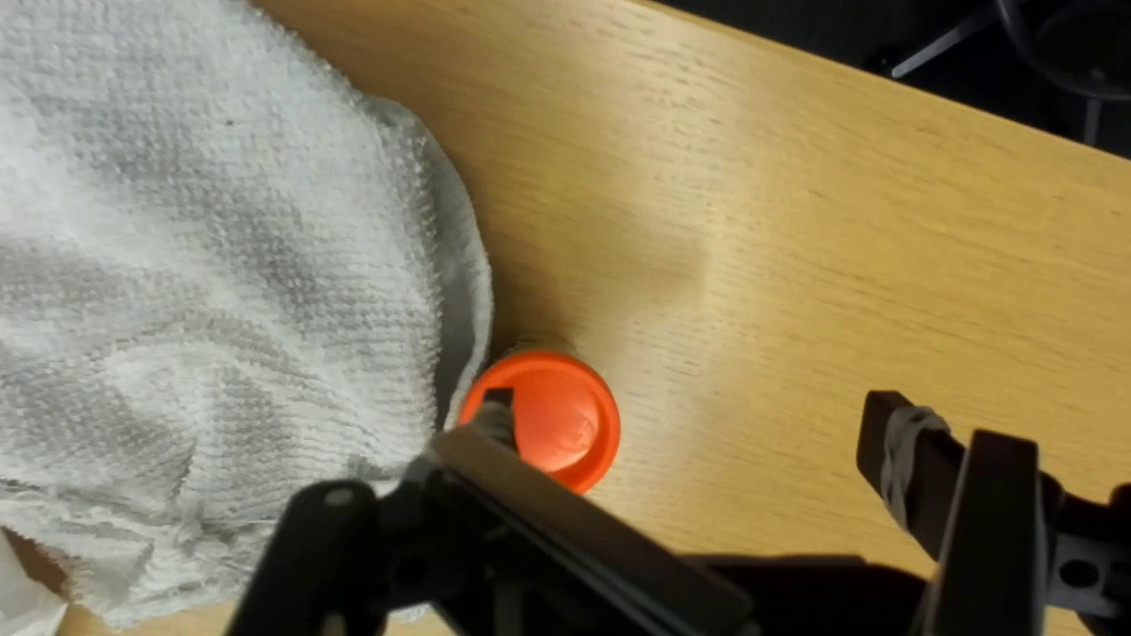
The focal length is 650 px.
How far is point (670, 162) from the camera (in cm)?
24.1
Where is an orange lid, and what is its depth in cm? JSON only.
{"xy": [565, 414], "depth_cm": 20.5}
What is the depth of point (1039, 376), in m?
0.27
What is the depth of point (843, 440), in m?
0.27
